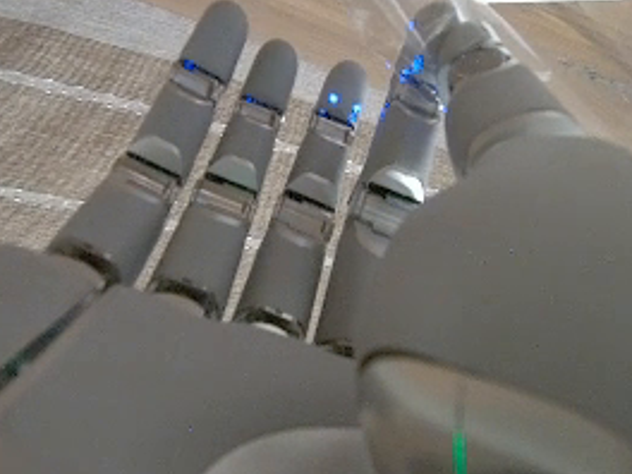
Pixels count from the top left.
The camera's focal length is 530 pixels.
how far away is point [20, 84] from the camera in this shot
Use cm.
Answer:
The camera is 49.4 centimeters from point [20, 84].
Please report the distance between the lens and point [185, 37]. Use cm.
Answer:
Its depth is about 53.2 centimeters.
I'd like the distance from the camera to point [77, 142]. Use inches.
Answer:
Its depth is about 20.2 inches.
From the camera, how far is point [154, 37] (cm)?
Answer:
It's roughly 52.4 centimeters from the lens.
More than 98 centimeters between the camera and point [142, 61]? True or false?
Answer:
False
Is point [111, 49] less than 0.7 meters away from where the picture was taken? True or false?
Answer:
True
